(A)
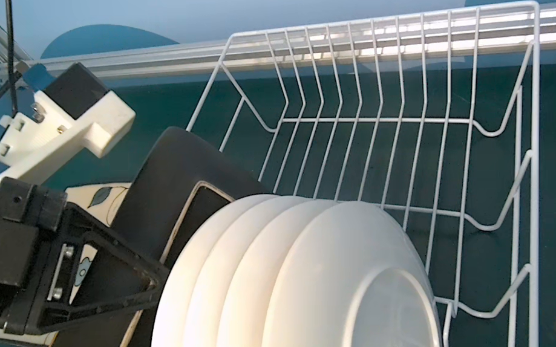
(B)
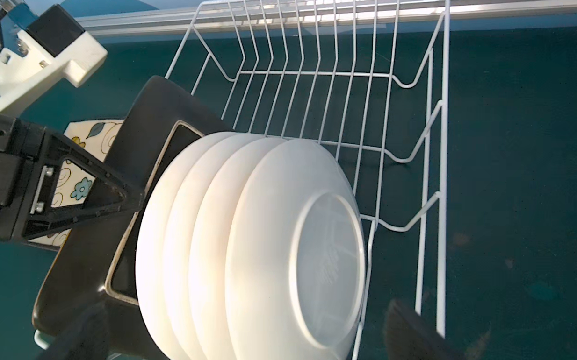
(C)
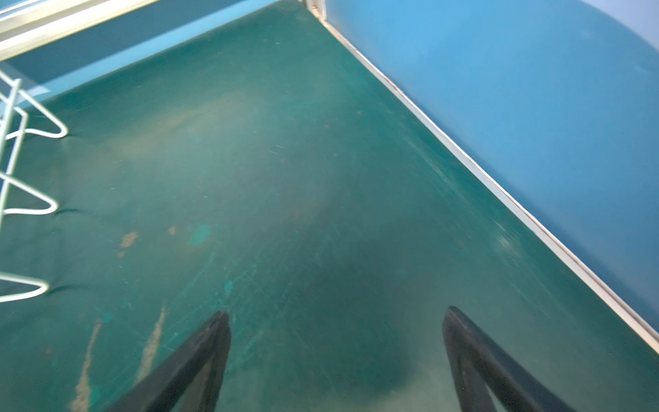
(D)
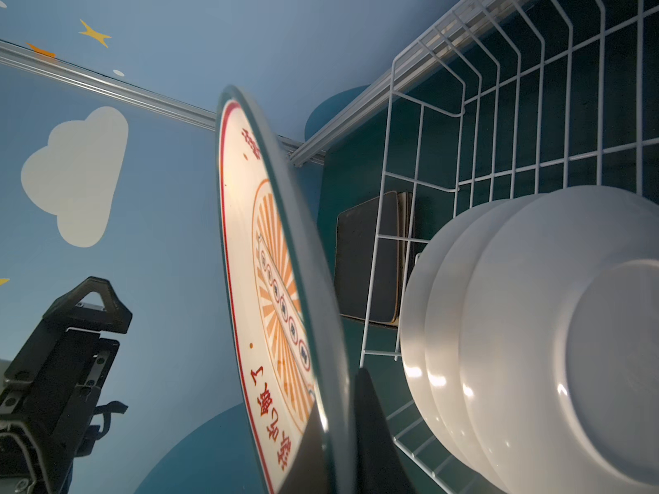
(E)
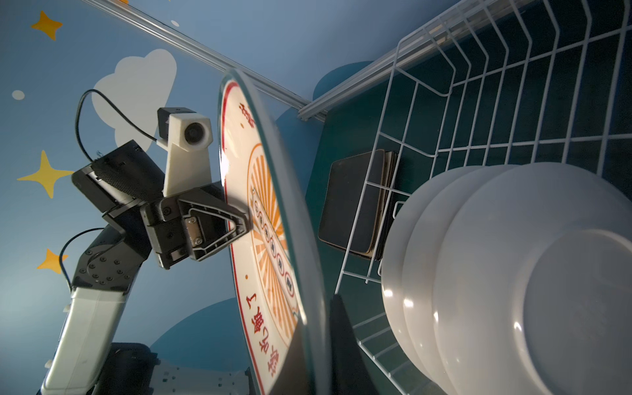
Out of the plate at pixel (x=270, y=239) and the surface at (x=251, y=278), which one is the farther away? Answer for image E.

The surface at (x=251, y=278).

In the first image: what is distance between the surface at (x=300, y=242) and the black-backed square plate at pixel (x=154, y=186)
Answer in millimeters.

~104mm.

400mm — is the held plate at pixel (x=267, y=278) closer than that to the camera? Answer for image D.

Yes.

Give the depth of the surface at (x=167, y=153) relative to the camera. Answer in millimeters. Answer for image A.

~284mm.

